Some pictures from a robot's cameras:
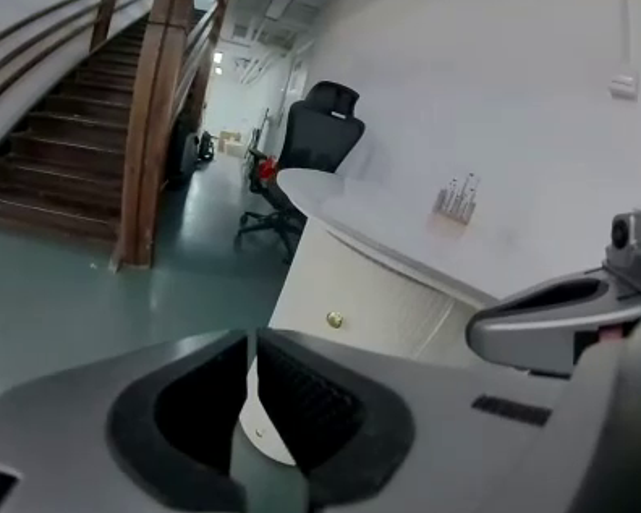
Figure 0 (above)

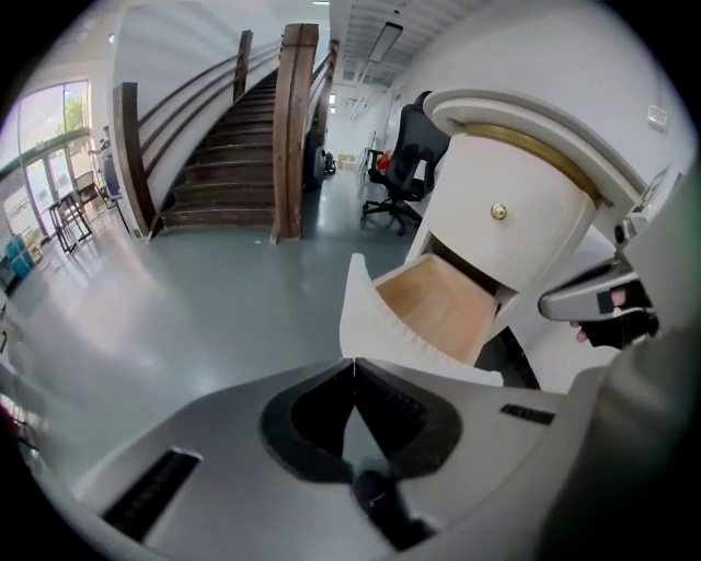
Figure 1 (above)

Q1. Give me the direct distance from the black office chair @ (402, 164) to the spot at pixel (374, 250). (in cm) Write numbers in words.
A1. Seventy-four centimetres

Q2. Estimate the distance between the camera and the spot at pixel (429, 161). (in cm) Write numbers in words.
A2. One hundred eleven centimetres

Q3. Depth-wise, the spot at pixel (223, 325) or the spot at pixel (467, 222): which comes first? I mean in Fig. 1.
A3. The spot at pixel (467, 222)

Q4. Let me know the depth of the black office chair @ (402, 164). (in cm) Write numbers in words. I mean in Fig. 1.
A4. One hundred twelve centimetres

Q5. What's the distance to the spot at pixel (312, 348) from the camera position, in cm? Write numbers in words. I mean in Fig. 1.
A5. Sixty centimetres

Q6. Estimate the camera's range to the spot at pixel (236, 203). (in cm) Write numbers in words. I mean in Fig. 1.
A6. One hundred fifteen centimetres

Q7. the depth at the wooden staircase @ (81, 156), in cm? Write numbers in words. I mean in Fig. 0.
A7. One hundred three centimetres

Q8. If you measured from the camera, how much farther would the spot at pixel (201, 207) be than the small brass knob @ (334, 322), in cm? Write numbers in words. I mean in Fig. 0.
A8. One hundred fifty-two centimetres

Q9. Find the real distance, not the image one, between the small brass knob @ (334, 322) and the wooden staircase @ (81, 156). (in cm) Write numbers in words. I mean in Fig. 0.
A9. One hundred eighty-six centimetres

